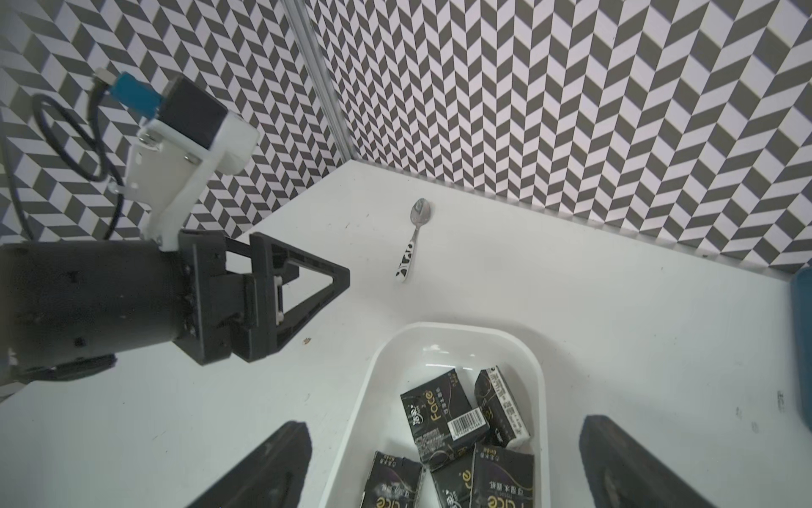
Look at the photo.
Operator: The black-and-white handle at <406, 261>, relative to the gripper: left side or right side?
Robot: Left
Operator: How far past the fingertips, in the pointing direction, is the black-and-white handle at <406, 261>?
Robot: 335 mm
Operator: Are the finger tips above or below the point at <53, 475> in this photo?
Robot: Above
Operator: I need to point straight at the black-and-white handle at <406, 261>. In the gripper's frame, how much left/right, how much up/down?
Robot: 25 mm left, 110 mm down
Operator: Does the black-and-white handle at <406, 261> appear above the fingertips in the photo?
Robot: Yes
